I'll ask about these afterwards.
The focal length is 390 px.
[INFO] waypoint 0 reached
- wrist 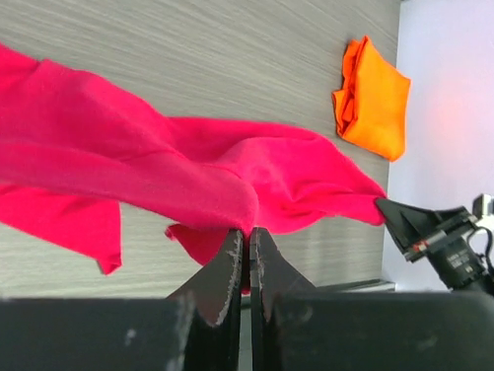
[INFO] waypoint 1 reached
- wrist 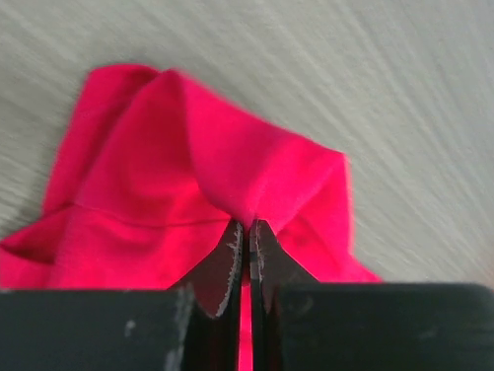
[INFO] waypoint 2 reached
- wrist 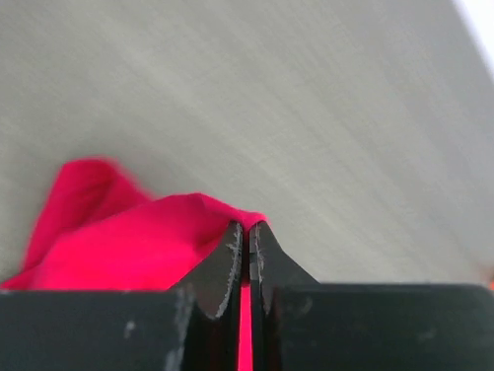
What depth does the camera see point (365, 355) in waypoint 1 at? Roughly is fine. Estimated at 30 millimeters.
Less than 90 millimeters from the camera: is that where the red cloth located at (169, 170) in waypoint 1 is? no
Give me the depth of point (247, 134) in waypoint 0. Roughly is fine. It's 541 millimeters away.
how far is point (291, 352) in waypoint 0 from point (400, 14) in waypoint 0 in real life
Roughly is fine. Roughly 1055 millimeters in a straight line.
